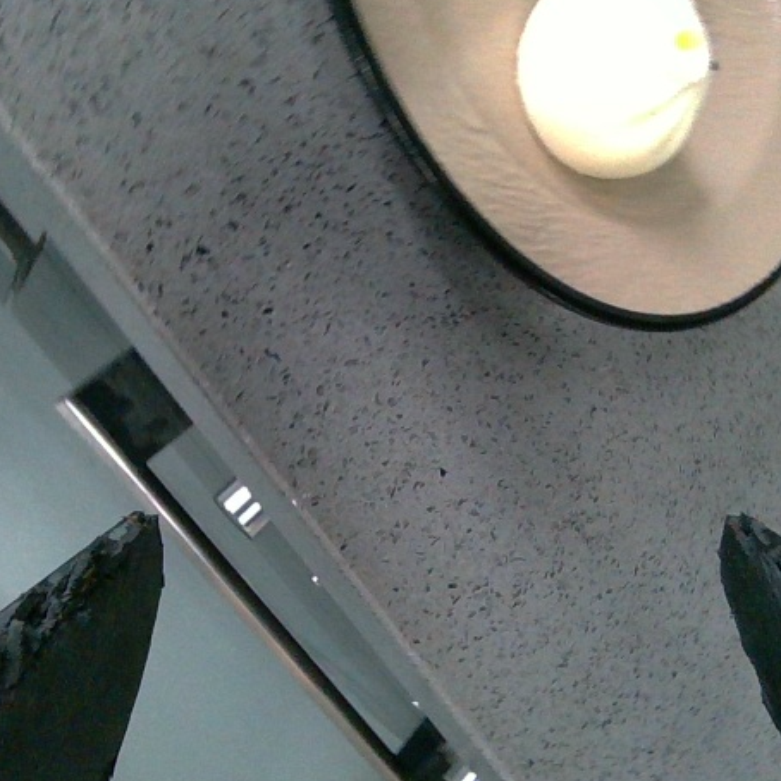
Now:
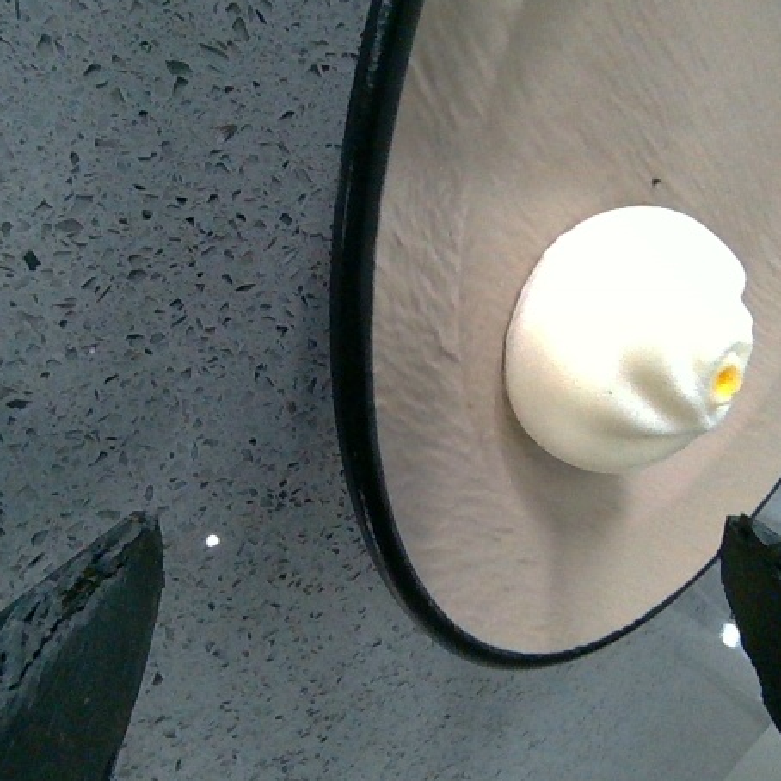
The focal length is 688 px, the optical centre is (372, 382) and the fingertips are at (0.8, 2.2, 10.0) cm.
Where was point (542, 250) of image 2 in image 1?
[514, 51]
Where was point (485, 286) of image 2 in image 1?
[489, 94]
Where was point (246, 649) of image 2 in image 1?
[493, 436]
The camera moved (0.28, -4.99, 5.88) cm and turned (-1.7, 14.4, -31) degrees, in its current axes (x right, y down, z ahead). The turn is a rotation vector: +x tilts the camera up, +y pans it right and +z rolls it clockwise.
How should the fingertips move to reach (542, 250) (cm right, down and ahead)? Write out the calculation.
Match in image 1: (514, 51)
Lens distortion: small
With the camera's turn undone = (514, 51) rotated by (1.7, -14.4, 31) degrees = (497, 115)
Disparity in y = 115 − 250 = -135 px
Pixels from centre = 115 − 382 = -267 px
Depth = (focal length × move down − pixels from centre × move ahead) / disparity = (688 × (-4.99) − (-267) × 5.88) / (-135) = (-3433.12 − (-1569.96)) / (-135) = -1863.16 / (-135) = 13.8 cm
Right of the camera = (x − centre x) × depth / focal length = (542 − 372) × 13.8 / 688 = 3.4 cm
Down from the camera = (y − centre y) × depth / focal length = (250 − 382) × 13.8 / 688 = -2.6 cm
Offset = (right, down, depth) − fingertips = (3.4, -2.6, 13.8) − (0.8, 2.2, 10.0) = (2.6, -4.8, 3.8) cm
Is that point where the fingertips would close? no
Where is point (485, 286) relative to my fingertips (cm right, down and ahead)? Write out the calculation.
Match in image 1: (489, 94)
Lens distortion: small
With the camera's turn undone = (489, 94) rotated by (1.7, -14.4, 31) degrees = (457, 136)
Disparity in y = 136 − 286 = -150 px
Pixels from centre = 136 − 382 = -246 px
Depth = (focal length × move down − pixels from centre × move ahead) / disparity = (688 × (-4.99) − (-246) × 5.88) / (-150) = (-3433.12 − (-1446.48)) / (-150) = -1986.64 / (-150) = 13.2 cm
Right of the camera = (x − centre x) × depth / focal length = (485 − 372) × 13.2 / 688 = 2.2 cm
Down from the camera = (y − centre y) × depth / focal length = (286 − 382) × 13.2 / 688 = -1.8 cm
Offset = (right, down, depth) − fingertips = (2.2, -1.8, 13.2) − (0.8, 2.2, 10.0) = (1.4, -4.0, 3.2) cm
Is that point where the fingertips would close? no
